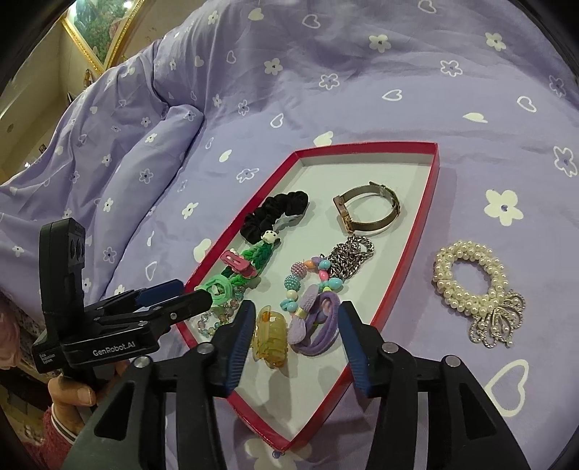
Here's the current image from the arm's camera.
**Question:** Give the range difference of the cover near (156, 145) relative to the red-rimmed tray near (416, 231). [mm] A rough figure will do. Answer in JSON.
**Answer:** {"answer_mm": 384}

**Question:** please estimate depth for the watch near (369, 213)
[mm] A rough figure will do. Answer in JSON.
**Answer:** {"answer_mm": 206}

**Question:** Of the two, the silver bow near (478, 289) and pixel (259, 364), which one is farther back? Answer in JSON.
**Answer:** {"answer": "pixel (259, 364)"}

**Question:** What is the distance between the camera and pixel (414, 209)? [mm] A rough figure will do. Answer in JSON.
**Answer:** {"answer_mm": 180}

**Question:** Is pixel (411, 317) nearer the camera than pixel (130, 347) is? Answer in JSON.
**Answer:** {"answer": false}

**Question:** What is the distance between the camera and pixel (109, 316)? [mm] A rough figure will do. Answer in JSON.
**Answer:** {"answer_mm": 118}

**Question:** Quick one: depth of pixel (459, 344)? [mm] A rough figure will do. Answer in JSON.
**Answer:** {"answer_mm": 104}

